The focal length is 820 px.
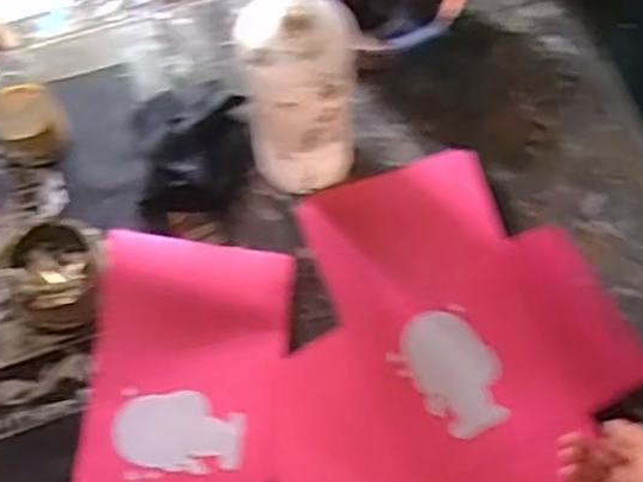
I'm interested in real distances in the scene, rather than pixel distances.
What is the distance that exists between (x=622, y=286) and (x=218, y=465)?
0.41 metres

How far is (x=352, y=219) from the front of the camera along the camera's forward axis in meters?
0.75

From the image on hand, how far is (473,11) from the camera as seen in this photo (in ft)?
2.83

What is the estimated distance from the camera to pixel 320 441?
0.69 meters

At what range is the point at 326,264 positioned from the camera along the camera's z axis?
74.1cm

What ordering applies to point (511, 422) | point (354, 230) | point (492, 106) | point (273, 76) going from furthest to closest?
point (492, 106), point (354, 230), point (511, 422), point (273, 76)

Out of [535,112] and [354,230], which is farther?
[535,112]

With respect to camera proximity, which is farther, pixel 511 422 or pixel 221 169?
pixel 221 169

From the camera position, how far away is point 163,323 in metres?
0.73

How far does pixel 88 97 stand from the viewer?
0.81 meters

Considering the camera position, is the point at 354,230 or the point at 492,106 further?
the point at 492,106

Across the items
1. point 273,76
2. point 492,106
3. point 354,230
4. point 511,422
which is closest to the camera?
point 273,76

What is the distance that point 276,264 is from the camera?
0.76 meters

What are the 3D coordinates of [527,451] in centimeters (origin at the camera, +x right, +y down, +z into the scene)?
(17.0, 17.4, 66.9)

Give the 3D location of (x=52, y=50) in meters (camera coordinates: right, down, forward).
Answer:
(-0.265, -0.188, 0.818)

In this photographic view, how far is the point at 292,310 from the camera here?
0.74m

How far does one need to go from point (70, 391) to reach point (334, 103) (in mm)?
340

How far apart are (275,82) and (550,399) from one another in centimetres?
34.8

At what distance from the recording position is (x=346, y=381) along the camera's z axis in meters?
0.70

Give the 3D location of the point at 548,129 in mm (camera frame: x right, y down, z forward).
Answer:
(232, -113, 836)

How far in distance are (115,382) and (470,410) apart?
1.010 feet

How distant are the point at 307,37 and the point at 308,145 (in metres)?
0.12

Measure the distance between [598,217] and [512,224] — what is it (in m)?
0.08
